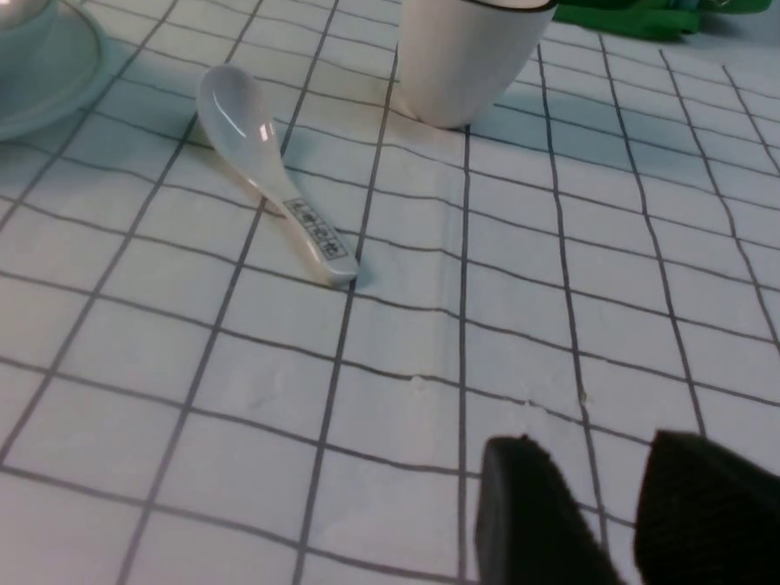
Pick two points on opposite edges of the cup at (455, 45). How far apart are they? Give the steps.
True size ≈ 7.1 cm
Edge pixels: (399, 45), (536, 45)
Apparent size = 536 - 399 = 137 px
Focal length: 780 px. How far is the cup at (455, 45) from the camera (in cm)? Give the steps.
Distance from the camera = focal length × true size / apparent size = 780 × 7.1 / 137 = 40.4 cm
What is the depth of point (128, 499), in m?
0.244
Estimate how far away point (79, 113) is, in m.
0.393
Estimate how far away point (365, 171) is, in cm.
40.5
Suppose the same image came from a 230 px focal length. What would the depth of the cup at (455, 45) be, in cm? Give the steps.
Distance from the camera = focal length × true size / apparent size = 230 × 7.1 / 137 = 11.9 cm
